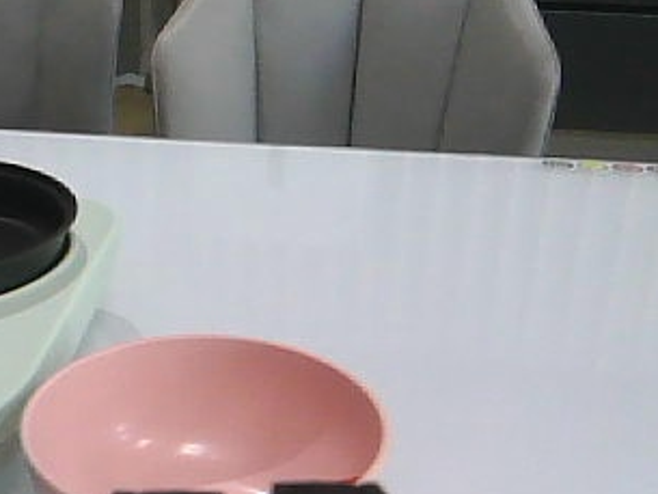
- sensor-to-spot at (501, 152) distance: 1.27 m
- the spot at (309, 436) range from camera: 0.43 m
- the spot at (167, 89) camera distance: 1.27 m
